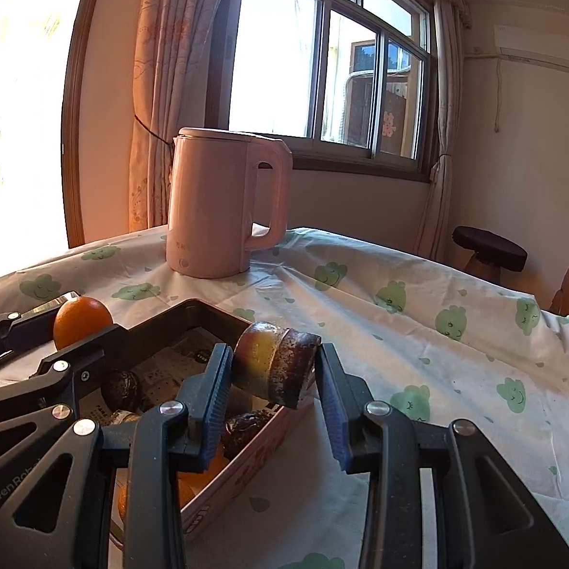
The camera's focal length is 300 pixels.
Tell me how wide the pink kettle is. Use m. Answer in a sentence.
Answer: The width of the pink kettle is 0.172 m.
